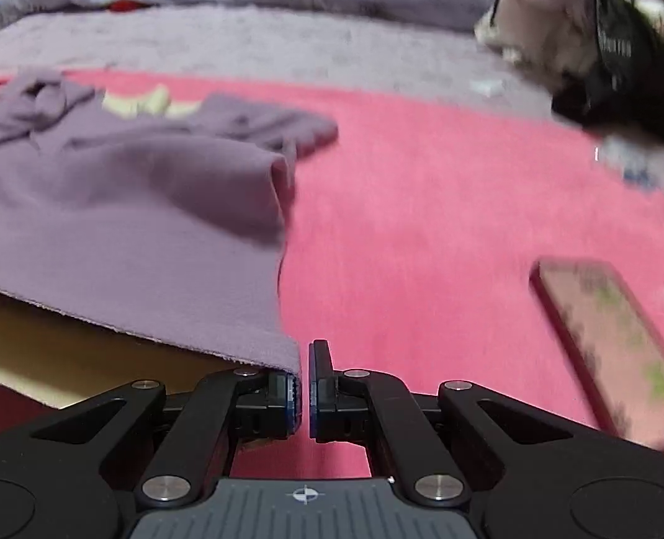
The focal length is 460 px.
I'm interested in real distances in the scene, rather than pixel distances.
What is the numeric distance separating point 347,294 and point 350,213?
9.0cm

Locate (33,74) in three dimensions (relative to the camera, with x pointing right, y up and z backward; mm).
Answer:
(-363, 234, -445)

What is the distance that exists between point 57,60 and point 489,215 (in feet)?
2.202

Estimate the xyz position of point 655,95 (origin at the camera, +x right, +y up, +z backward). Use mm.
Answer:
(494, 249, -538)

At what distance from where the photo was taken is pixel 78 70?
526 millimetres

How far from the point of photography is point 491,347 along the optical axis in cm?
24.2

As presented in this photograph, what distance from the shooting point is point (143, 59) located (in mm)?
603

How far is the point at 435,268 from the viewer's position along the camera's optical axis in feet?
0.964

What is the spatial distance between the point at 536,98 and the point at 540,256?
0.468m

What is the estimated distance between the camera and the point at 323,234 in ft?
1.013

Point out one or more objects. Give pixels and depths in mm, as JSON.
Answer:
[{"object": "pink blanket", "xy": [419, 212], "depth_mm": 349}, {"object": "pink case", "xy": [618, 348], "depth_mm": 239}]

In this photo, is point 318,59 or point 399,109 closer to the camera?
point 399,109

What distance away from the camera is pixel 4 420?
0.166 m

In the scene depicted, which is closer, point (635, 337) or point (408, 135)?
point (635, 337)

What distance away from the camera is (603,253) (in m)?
0.337

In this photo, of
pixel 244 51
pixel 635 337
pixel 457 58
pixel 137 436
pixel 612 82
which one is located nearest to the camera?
pixel 137 436

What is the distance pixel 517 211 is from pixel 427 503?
35.6 cm

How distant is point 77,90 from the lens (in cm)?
42.9
